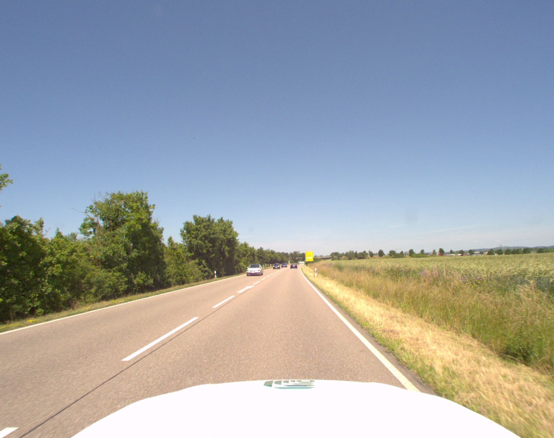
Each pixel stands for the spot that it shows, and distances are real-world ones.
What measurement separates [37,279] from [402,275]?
1644 centimetres

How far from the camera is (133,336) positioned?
646cm

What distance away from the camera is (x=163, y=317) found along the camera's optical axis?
891cm

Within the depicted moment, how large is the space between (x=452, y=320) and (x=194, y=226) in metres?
29.7

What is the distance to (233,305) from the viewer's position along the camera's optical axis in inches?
443

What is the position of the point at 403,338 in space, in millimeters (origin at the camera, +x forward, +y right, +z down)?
(5534, 2347, 2177)

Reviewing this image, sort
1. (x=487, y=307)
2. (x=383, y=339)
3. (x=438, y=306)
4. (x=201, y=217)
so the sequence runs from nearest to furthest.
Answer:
(x=383, y=339) → (x=487, y=307) → (x=438, y=306) → (x=201, y=217)

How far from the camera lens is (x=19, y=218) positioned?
10672 millimetres

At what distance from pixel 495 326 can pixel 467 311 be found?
1.28m

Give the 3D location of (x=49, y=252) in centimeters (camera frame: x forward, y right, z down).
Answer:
(1198, -857, 126)

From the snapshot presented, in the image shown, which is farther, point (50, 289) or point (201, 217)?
point (201, 217)

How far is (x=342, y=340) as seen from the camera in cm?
586

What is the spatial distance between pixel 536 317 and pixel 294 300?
8.08 meters

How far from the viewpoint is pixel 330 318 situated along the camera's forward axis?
27.1 feet

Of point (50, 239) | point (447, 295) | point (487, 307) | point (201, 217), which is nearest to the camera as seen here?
point (487, 307)

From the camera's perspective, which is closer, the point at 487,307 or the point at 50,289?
the point at 487,307

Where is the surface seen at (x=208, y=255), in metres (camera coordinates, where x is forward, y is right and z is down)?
(33.29, -7.23, 3.85)

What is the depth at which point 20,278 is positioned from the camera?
34.9ft

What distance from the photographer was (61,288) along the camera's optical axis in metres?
12.5

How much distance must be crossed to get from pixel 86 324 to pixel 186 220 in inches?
1098

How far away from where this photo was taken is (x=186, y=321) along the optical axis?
814 cm

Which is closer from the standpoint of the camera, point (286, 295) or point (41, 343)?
point (41, 343)

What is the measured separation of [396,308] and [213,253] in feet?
86.3
